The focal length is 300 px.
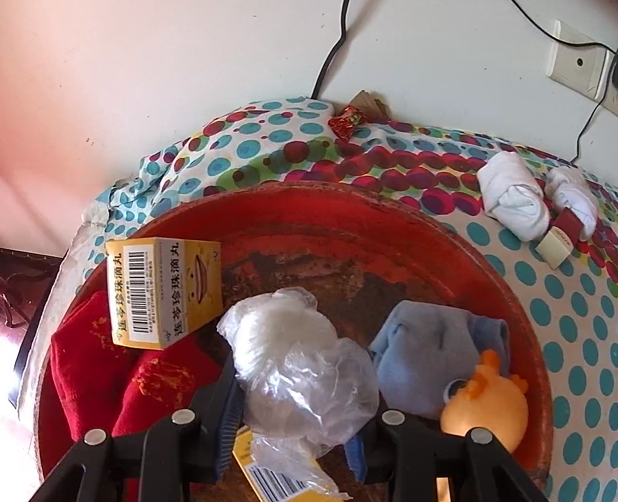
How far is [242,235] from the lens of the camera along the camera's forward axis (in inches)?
9.18

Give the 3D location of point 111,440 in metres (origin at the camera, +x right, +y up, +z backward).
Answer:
(-0.052, -0.050, -0.055)

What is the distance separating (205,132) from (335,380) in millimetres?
315

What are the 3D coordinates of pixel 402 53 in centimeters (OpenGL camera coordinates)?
(10.9, 22.5, -27.6)

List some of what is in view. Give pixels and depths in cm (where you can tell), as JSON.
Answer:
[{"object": "orange toy", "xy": [485, 408], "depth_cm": 10.3}, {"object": "red tray", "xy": [531, 333], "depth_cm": 13.4}, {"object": "blue sock", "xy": [429, 352], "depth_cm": 13.4}, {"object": "crumpled clear plastic bag", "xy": [300, 362]}, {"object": "yellow medicine box", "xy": [165, 292], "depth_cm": 11.9}]

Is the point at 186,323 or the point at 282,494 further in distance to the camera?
the point at 186,323

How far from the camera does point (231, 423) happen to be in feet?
0.246

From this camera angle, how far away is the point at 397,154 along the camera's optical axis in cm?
29.5

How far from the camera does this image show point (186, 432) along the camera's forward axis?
0.204ft

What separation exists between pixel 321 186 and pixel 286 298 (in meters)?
0.118

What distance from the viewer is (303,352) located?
3.65 inches

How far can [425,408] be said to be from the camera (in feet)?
0.436

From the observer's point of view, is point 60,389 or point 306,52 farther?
point 306,52

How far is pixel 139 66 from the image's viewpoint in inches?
12.57

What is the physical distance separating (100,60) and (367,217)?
453 millimetres

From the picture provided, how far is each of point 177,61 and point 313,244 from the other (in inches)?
12.61

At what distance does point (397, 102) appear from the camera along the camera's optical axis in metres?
0.328

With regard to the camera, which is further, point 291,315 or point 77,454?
point 291,315
